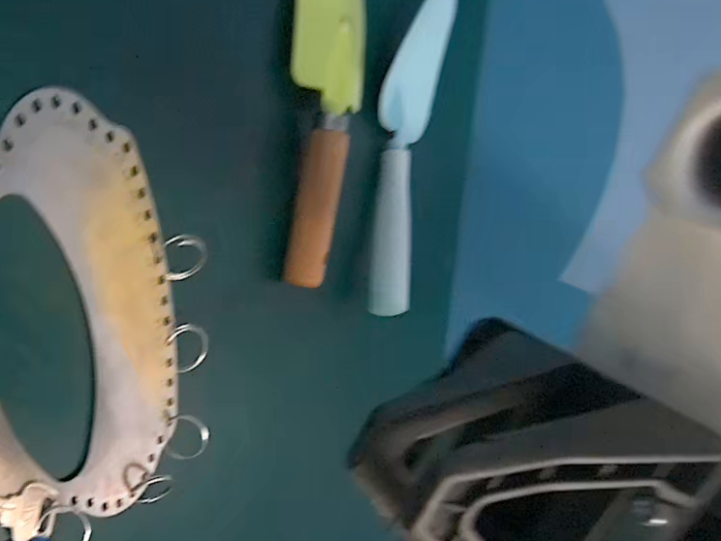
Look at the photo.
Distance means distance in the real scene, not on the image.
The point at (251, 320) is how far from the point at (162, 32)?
14.9 centimetres

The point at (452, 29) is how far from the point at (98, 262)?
39.4 centimetres

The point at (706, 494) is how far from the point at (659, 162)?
7.6 centimetres

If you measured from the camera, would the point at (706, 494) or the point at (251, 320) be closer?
the point at (706, 494)

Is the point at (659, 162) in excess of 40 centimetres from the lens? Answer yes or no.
no

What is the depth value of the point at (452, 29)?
57.8 centimetres

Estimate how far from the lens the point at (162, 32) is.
28.6 centimetres

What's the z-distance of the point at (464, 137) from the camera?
64.1 centimetres

